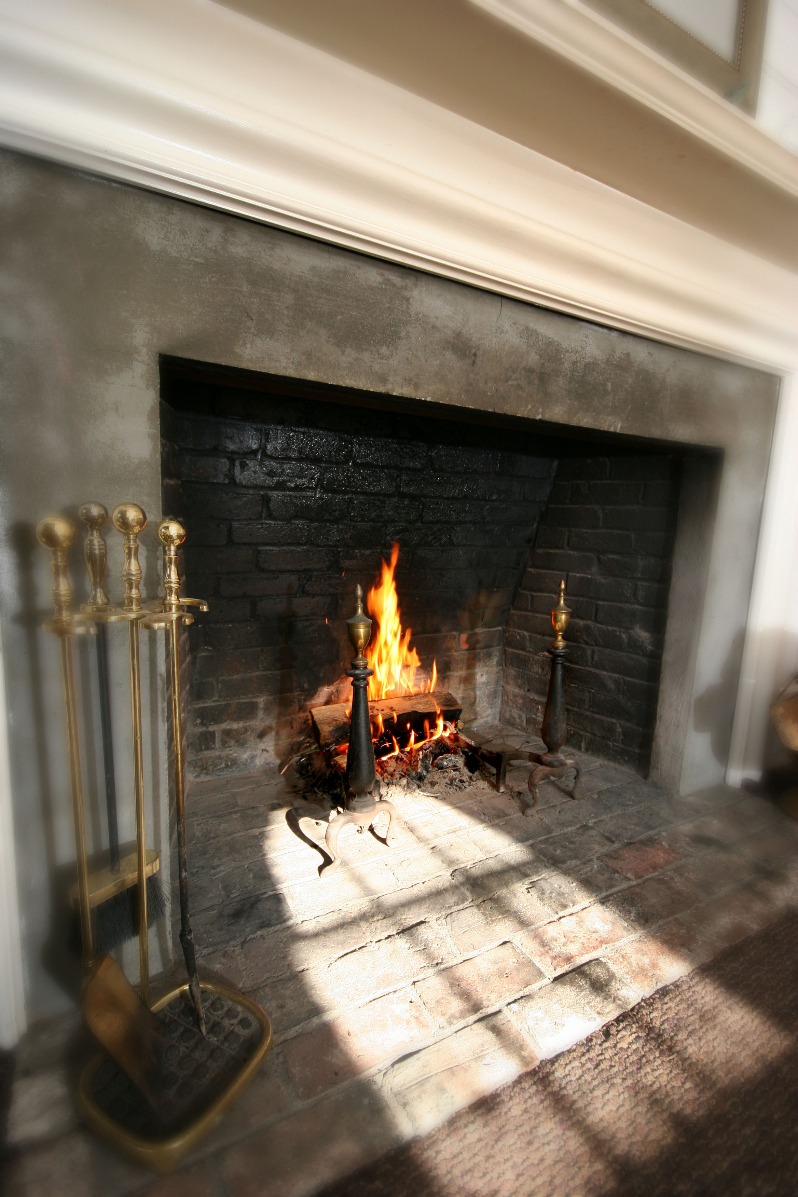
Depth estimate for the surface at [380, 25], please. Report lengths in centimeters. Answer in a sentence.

From the viewpoint of this photo, the surface at [380, 25] is 69.4 cm away.

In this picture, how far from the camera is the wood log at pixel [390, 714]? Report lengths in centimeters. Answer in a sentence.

The wood log at pixel [390, 714] lies at roughly 138.4 cm from the camera.

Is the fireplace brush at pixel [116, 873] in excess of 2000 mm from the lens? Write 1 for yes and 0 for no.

0

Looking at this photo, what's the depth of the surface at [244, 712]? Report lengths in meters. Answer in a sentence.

Along the camera's viewing axis, the surface at [244, 712] is 1.413 m out.

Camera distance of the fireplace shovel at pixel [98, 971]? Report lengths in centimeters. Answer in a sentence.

Measured from the camera, the fireplace shovel at pixel [98, 971] is 70.1 cm away.

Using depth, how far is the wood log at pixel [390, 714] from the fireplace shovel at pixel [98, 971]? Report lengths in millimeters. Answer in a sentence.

The Euclidean distance from the wood log at pixel [390, 714] to the fireplace shovel at pixel [98, 971] measures 764 mm.

